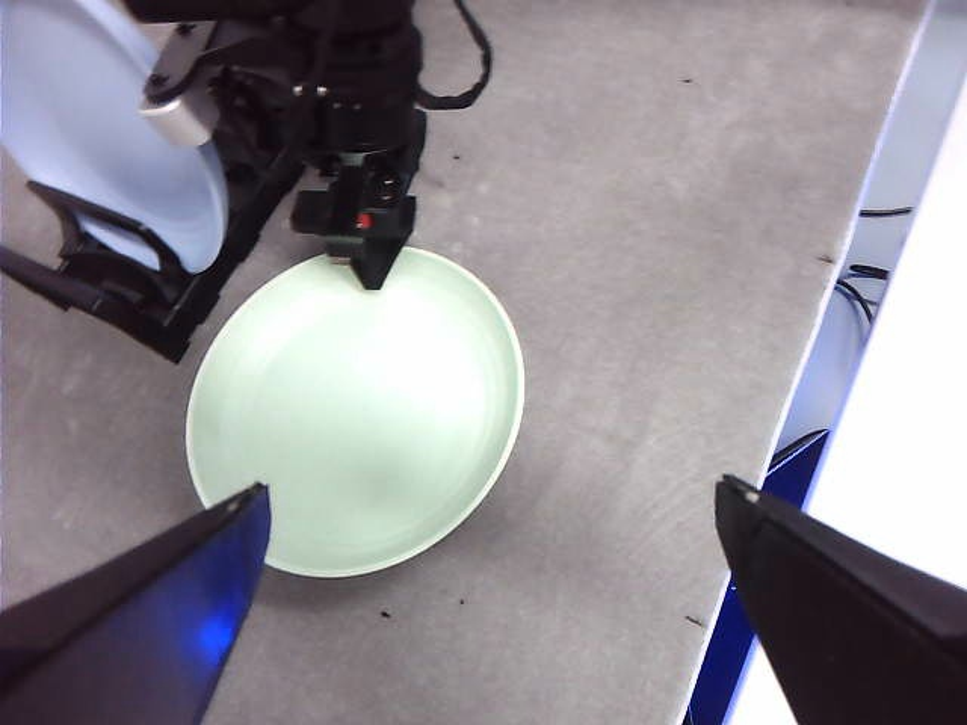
If the green plate located at (355, 416) were picked up and set down at the pale blue plate located at (106, 127), it would have traveled across the image to the left.
The vertical direction in the picture that takes the pale blue plate located at (106, 127) to the green plate located at (355, 416) is down.
